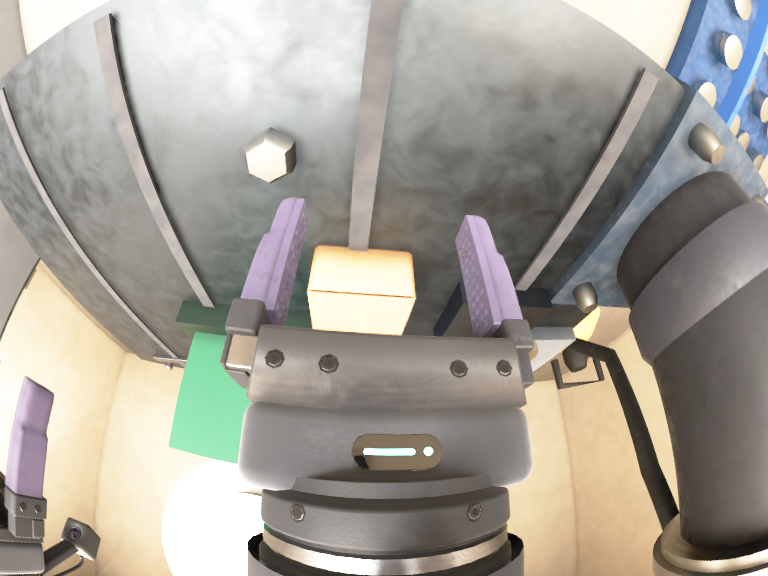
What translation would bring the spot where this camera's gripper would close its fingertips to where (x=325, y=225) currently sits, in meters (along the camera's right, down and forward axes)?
(-0.089, -0.064, 0.307)

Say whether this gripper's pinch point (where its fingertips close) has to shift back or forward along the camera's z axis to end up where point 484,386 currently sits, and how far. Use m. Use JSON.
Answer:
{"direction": "back", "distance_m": 0.060}

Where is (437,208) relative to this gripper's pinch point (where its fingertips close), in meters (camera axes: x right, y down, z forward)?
(0.076, -0.084, 0.282)

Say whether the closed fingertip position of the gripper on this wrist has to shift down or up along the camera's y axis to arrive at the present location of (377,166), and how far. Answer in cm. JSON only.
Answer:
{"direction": "up", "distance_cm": 11.9}

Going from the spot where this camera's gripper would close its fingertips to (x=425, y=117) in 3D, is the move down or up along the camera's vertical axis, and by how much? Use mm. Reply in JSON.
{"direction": "up", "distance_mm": 165}

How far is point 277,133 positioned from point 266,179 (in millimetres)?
59

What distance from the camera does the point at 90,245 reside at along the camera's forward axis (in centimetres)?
42.4

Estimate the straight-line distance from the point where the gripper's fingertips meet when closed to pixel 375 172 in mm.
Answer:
250

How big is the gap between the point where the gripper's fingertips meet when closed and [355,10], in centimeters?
25.0

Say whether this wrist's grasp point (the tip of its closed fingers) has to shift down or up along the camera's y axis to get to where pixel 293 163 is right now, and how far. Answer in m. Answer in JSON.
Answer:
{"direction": "up", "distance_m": 0.122}

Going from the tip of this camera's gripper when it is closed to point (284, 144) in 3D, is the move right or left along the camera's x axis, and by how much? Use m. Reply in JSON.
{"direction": "left", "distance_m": 0.115}

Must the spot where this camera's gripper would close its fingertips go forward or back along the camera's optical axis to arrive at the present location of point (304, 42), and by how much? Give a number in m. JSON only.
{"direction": "forward", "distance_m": 0.093}

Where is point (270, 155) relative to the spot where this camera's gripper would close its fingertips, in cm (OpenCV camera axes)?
(-13.2, -12.3, 17.4)

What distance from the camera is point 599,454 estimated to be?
107.63 inches

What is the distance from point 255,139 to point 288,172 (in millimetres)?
59

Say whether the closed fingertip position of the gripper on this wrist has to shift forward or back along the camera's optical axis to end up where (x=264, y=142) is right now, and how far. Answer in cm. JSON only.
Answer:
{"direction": "forward", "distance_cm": 16.0}

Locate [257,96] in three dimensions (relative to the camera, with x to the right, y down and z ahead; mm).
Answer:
(-144, -218, 264)

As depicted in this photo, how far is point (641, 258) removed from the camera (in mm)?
384

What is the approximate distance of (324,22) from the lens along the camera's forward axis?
0.204 meters

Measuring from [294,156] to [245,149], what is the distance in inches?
2.44
